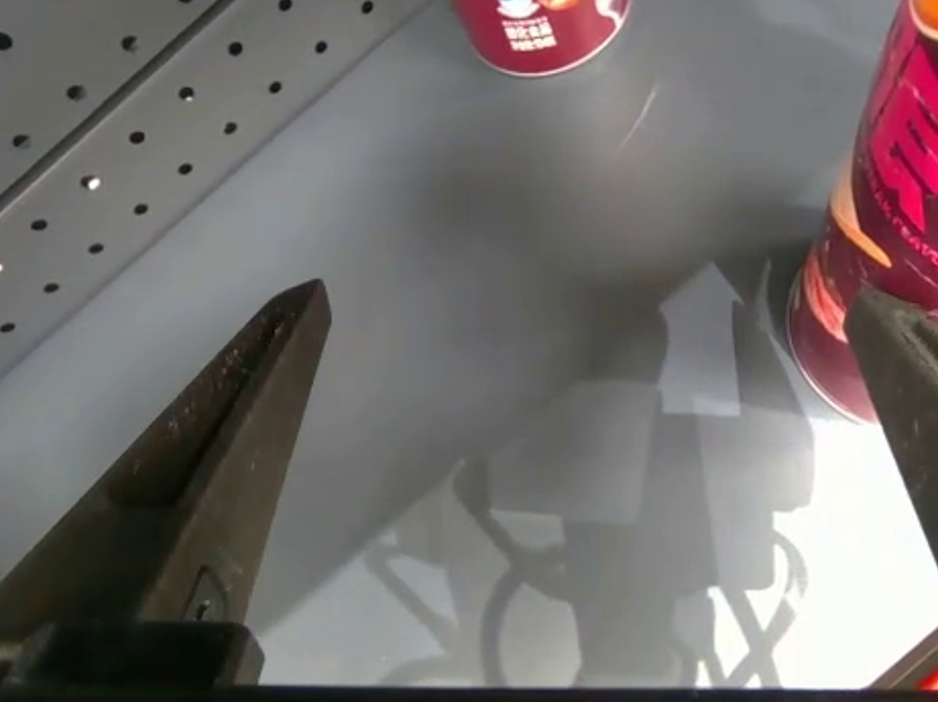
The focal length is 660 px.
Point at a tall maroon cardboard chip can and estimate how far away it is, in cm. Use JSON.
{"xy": [542, 17], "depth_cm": 22.6}
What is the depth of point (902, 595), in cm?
17.6
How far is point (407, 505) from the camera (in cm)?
21.9
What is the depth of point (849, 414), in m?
0.187
